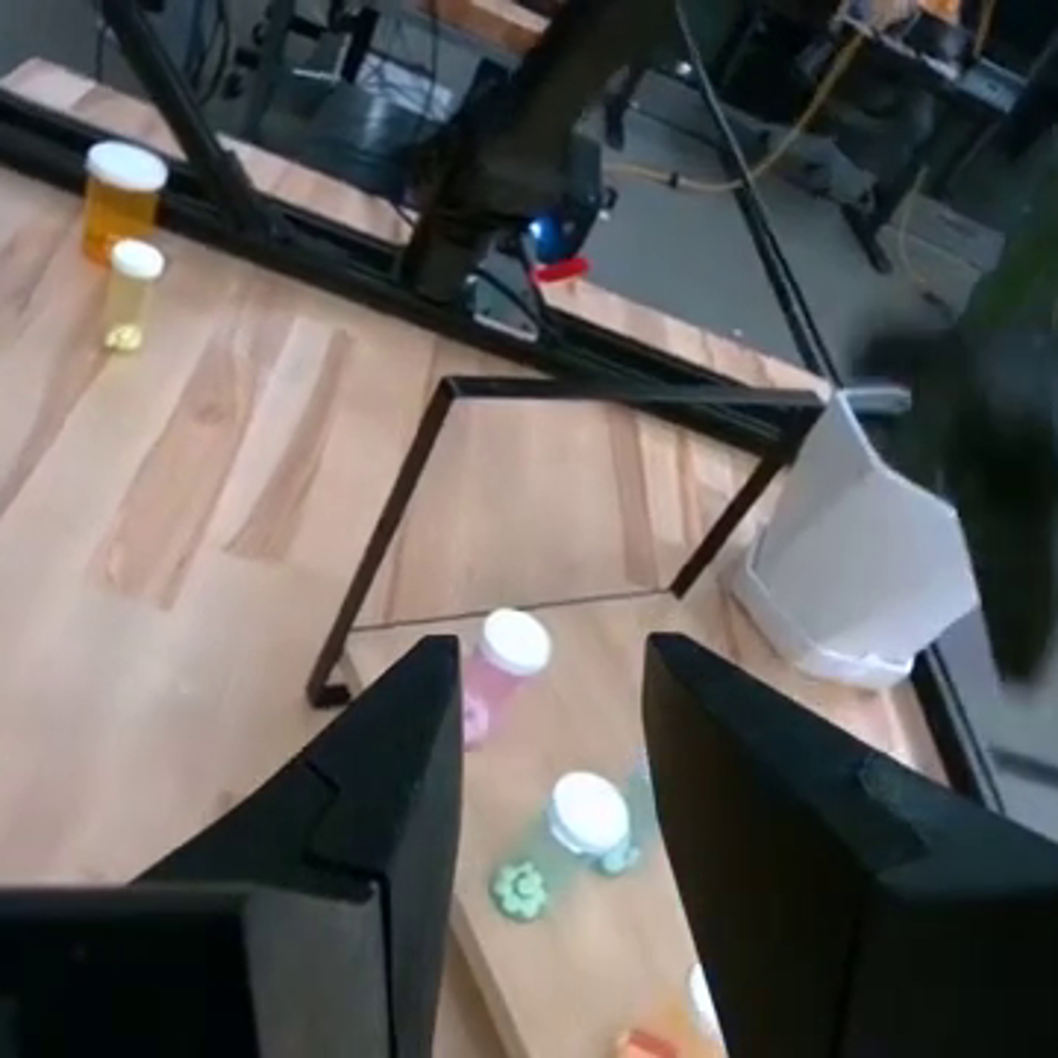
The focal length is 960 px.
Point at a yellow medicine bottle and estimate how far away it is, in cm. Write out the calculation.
Location: (124, 171)
Edge pixels: (87, 201), (158, 204)
Size in pixels = √((158 − 87)² + (204 − 201)²) = 71 px
True size ≈ 4.2 cm
Depth = focal length × true size ÷ size in pixels = 960 × 4.2 ÷ 71 = 56.8 cm
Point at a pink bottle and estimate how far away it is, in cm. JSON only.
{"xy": [509, 656], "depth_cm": 34.2}
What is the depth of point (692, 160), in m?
4.17
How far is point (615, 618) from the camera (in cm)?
47.5
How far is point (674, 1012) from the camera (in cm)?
33.5
